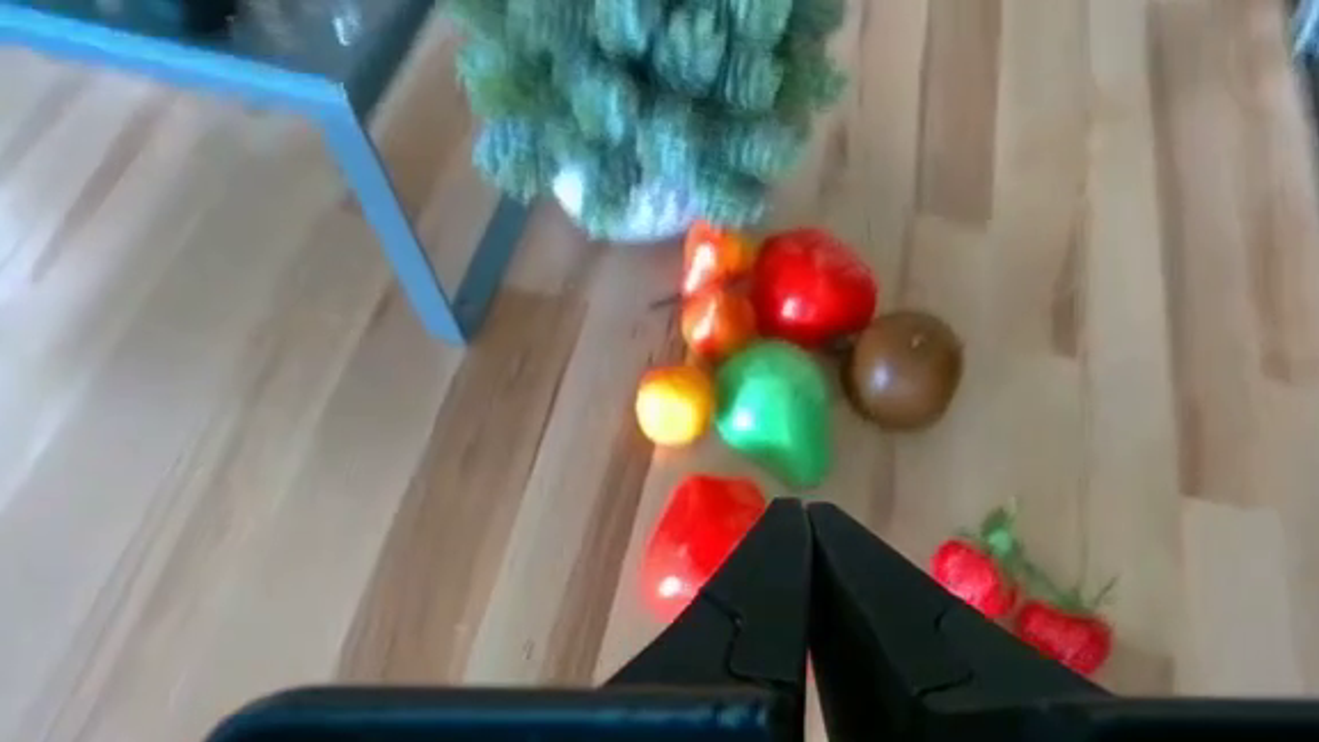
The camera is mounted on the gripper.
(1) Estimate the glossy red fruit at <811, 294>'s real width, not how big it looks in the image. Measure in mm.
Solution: 53 millimetres
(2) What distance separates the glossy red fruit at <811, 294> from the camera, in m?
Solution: 0.310 metres
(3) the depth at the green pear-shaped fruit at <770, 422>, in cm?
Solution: 28.8 centimetres
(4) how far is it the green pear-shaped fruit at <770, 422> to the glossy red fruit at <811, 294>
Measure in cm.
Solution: 6.1 centimetres
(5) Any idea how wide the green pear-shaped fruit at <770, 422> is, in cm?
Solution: 4.3 centimetres
